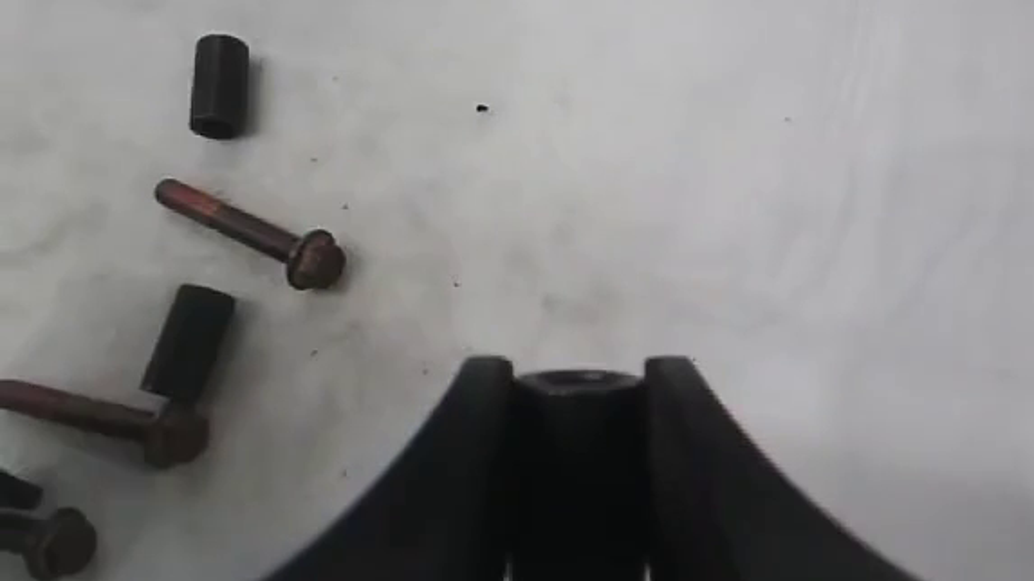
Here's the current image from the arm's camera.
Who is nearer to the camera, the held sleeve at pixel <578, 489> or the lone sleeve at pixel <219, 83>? the held sleeve
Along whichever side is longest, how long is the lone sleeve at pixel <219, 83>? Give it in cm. roughly 3.8 cm
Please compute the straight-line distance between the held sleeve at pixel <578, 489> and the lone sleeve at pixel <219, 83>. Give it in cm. roughly 25.4 cm
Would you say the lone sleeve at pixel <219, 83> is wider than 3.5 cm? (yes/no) no
